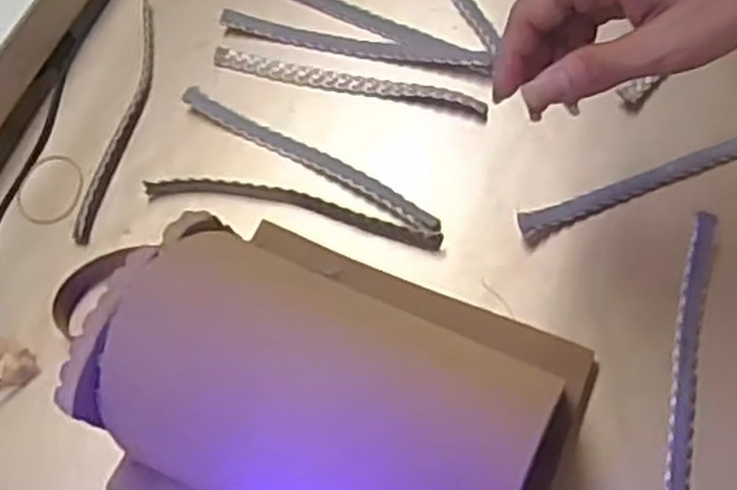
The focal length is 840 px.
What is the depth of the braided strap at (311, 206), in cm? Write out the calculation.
Edge pixels: (145, 182), (442, 234)
Real span: about 18.2 cm
Span in the image = sqrt((442 - 145)^2 + (234 - 182)^2) = 302 px
Distance = focal length * real span / span in the image = 840 * 18.2 / 302 = 50.6 cm
